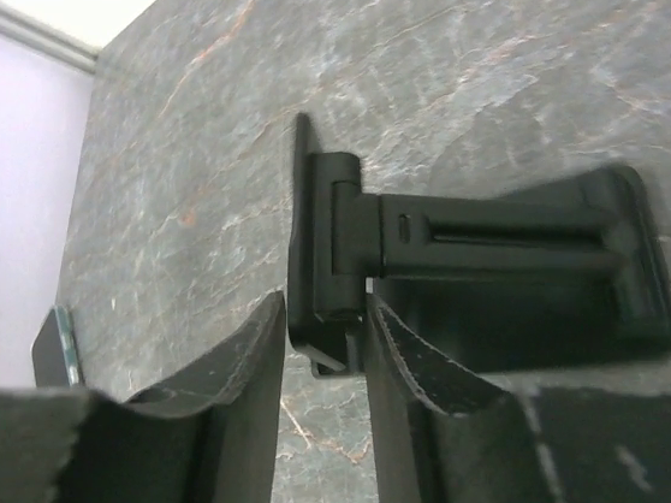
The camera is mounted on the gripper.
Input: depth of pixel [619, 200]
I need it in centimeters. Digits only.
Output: 14.9
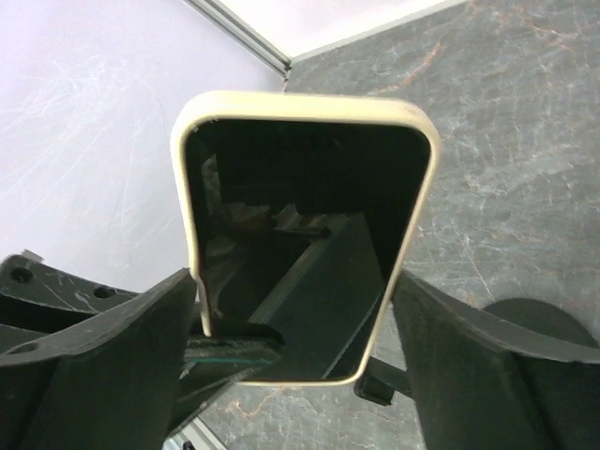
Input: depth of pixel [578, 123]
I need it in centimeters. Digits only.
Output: 35.1
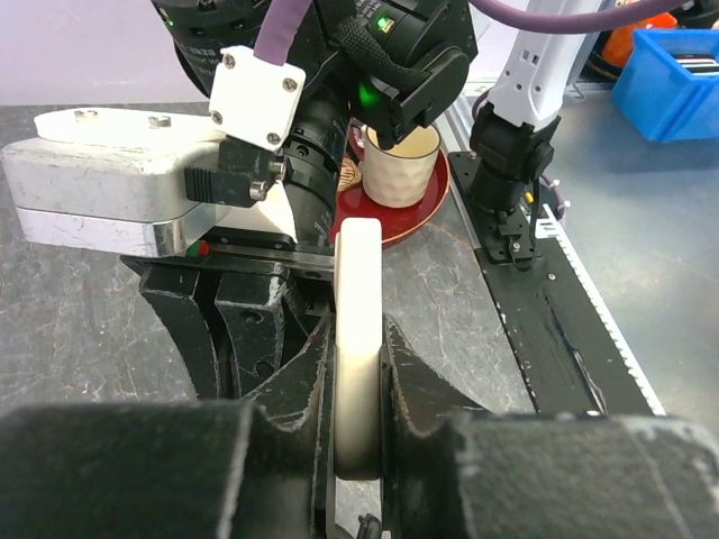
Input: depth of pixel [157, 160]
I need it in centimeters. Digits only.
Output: 9.8
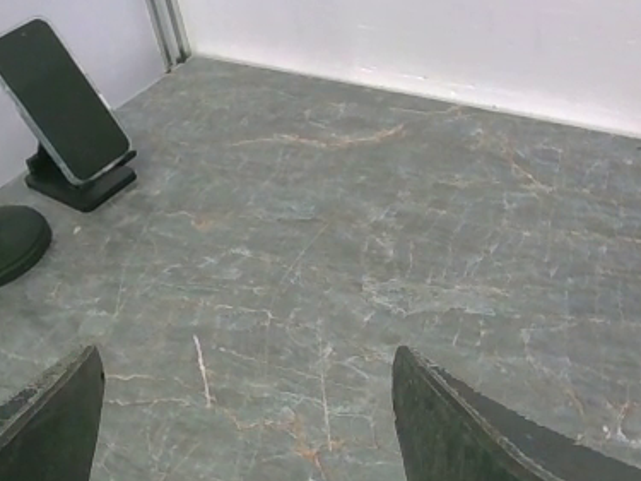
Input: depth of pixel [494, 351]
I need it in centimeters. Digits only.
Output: 44.5
